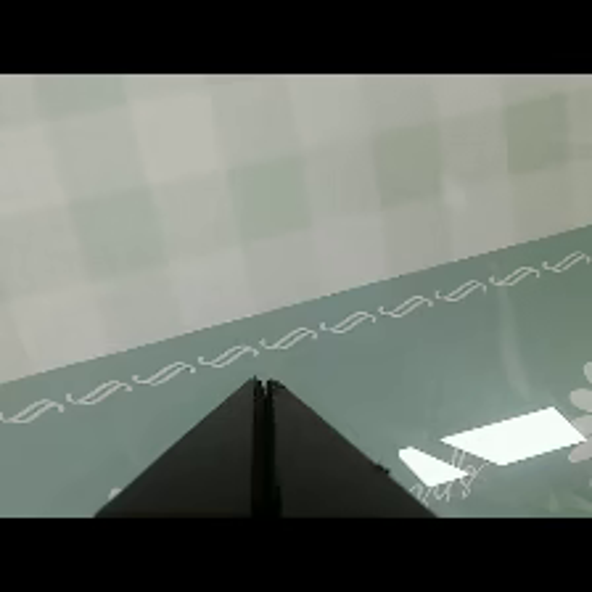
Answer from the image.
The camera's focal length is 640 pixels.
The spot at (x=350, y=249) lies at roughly 34.6 cm from the camera.
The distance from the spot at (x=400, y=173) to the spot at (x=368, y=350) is 10.0 cm.
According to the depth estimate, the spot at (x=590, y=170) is 36.8 cm from the camera.
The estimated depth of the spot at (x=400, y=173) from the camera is 34.2 cm.
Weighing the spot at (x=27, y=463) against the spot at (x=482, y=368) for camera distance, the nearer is the spot at (x=27, y=463).
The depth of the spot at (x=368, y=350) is 36.2 cm.
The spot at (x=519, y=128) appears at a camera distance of 35.2 cm.
